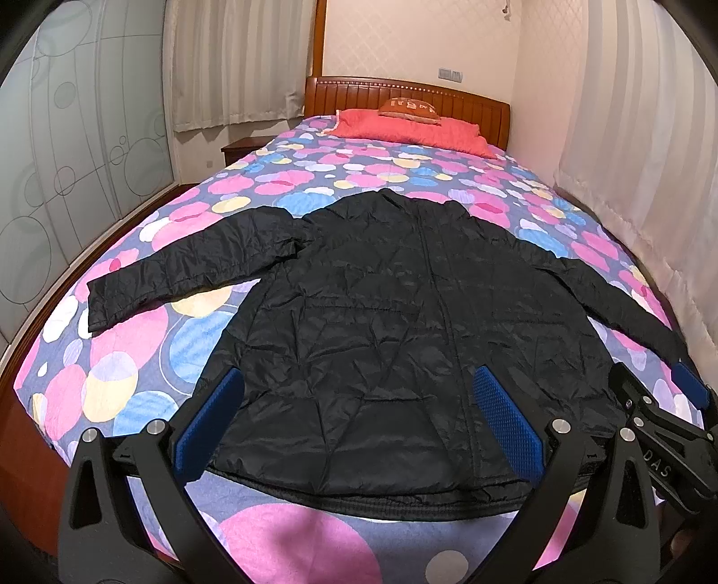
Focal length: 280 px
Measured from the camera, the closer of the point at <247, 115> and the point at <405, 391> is the point at <405, 391>.
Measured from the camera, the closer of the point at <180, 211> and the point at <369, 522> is the point at <369, 522>.
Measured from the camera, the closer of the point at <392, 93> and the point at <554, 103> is the point at <554, 103>.
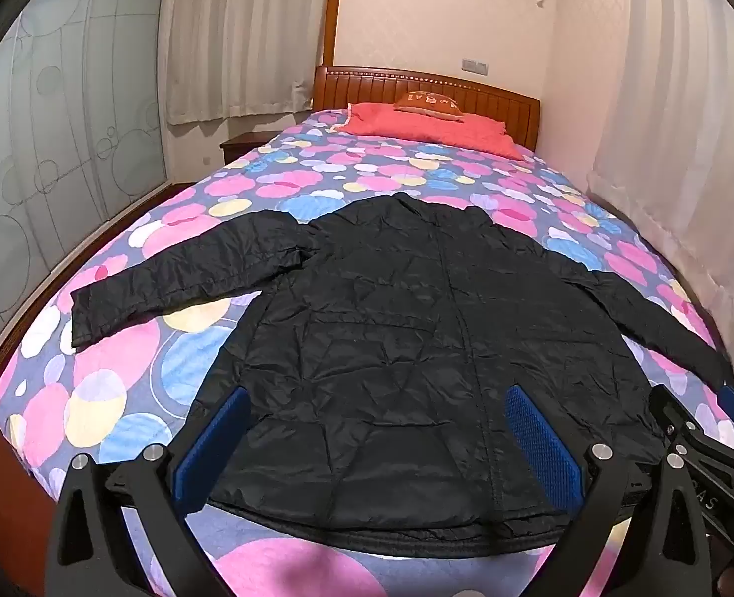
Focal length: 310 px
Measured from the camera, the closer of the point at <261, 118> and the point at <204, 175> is the point at <261, 118>.
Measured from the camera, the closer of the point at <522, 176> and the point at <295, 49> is the point at <522, 176>.
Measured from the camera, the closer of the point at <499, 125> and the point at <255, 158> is the point at <255, 158>.
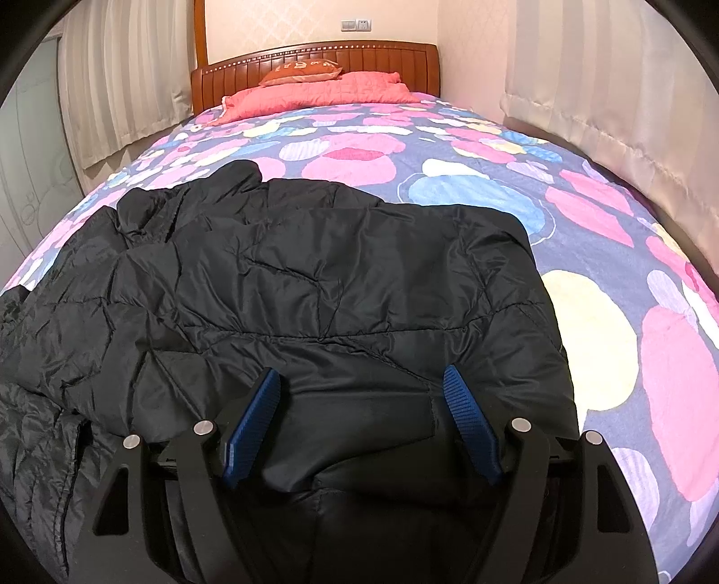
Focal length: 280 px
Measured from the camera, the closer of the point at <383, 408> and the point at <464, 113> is the point at <383, 408>.
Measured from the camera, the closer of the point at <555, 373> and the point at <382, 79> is the point at <555, 373>.
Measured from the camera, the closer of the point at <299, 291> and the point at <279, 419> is the point at <279, 419>.
